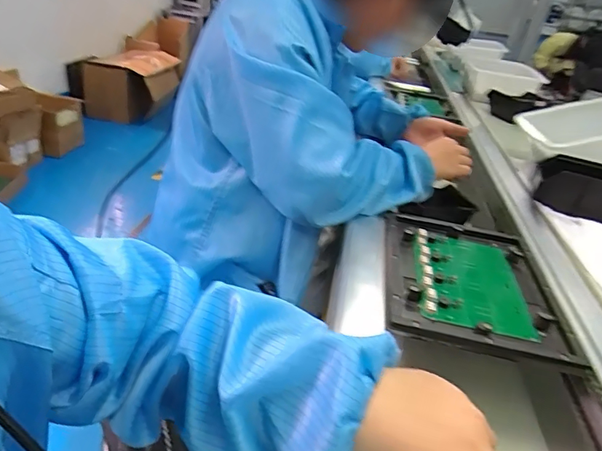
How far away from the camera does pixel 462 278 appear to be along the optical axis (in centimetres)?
56.4

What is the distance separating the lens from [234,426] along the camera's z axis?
275 millimetres

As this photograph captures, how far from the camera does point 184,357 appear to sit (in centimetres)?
29.7

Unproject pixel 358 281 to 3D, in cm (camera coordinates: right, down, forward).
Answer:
(6.7, 6.6, 55.2)

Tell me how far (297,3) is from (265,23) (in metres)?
0.06

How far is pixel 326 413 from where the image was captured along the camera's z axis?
0.832ft

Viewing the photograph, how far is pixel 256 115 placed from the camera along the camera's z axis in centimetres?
62.8

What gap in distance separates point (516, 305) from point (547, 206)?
0.933 ft

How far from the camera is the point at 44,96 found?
218.3 centimetres

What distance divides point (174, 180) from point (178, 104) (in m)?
0.12

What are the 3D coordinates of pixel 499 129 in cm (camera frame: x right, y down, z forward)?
(52.2, -25.4, 124.9)

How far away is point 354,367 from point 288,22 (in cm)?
49.1

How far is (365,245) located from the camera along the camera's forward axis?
58.8 cm

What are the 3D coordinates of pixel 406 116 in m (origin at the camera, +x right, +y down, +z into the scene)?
(0.203, -0.210, 0.904)

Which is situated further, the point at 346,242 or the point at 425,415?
the point at 346,242

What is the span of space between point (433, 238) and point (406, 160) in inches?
6.09

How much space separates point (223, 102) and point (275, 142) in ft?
0.35

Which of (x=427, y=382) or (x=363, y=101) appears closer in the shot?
(x=427, y=382)

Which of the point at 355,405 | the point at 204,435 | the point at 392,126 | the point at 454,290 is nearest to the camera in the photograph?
the point at 355,405

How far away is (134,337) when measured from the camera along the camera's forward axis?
1.016 ft

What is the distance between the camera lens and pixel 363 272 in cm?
55.1

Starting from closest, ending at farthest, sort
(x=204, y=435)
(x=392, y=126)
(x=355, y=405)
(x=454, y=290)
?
(x=355, y=405)
(x=204, y=435)
(x=454, y=290)
(x=392, y=126)

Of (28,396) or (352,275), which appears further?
(352,275)
